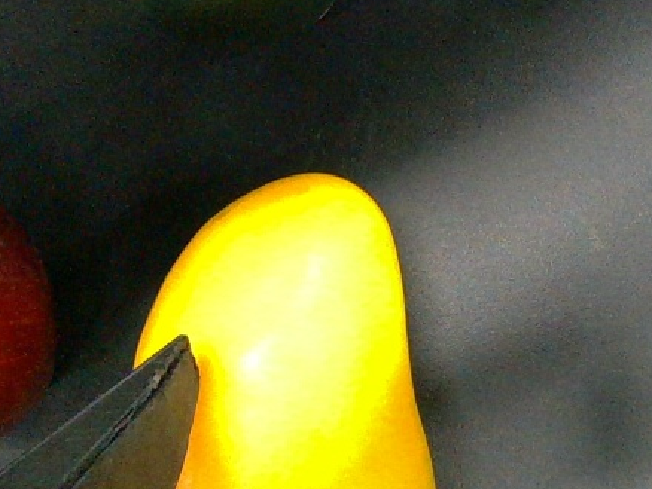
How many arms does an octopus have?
An octopus has eight arms.
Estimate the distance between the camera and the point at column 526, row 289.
14.6 cm
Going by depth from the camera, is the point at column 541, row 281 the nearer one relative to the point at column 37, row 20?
Yes
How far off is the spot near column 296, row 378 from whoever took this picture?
10.5 cm
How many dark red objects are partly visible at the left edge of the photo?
Just one
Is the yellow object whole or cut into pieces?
The yellow object looks whole in the part that can be seen.
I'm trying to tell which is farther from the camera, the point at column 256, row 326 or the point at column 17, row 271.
The point at column 17, row 271
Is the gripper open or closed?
Open
